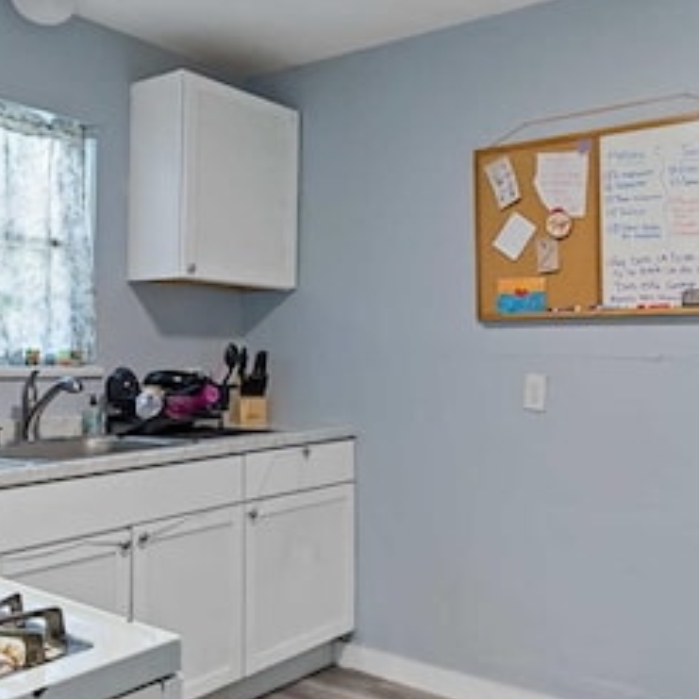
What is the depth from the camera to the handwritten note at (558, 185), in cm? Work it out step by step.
Edges: (575, 143), (575, 218)
Real span parallel to the image plane ≈ 24.1 cm
Span in pixels = 218 − 143 = 75 px
Focal length ≈ 850 px
Distance = focal length × real span / span in pixels = 850 × 24.1 / 75 = 273.1 cm
